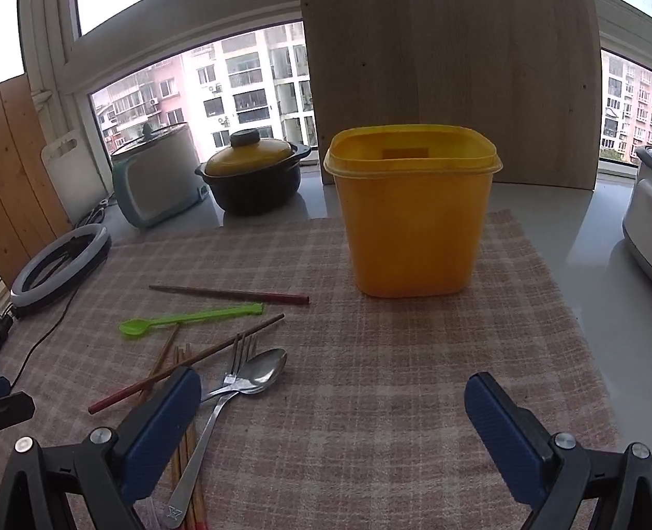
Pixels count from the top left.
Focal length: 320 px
the desk @ (581, 228) z-depth (centimeters) = 36.5
viewer distance to the yellow container @ (413, 223) (centimeters) = 24.4
the spot at (413, 521) camera range (centimeters) = 14.4
the spot at (381, 52) camera distance (centimeters) = 42.2
the spot at (228, 323) depth (centimeters) = 30.9
the spot at (154, 334) depth (from camera) (centimeters) = 30.8
